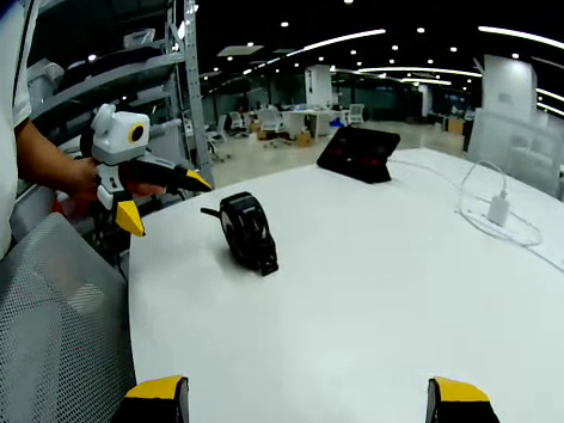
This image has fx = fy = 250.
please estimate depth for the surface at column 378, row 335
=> That's 0.199 m.
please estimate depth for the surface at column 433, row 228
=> That's 0.354 m.
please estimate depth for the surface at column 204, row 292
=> That's 0.297 m.
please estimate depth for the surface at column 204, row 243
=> That's 0.415 m.
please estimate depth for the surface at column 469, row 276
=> That's 0.243 m.
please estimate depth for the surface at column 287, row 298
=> That's 0.264 m.
